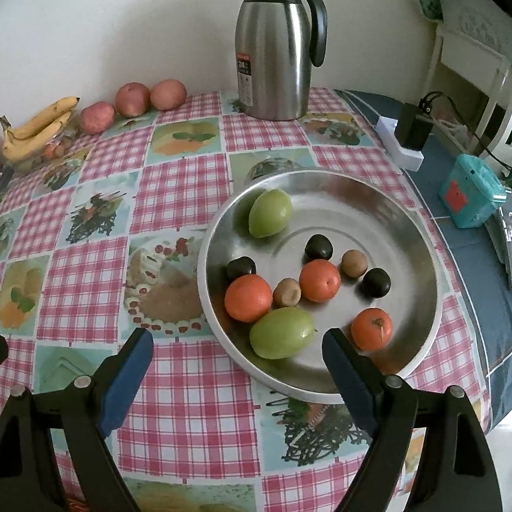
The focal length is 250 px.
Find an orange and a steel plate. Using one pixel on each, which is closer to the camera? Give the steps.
Orange: at (248, 297), depth ~ 18.9 cm
Steel plate: at (390, 219), depth ~ 23.4 cm
Compare the depths: 18.9 < 23.4
Closer: orange
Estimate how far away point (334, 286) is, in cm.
19.6
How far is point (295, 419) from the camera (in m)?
0.168
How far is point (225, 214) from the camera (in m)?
0.233
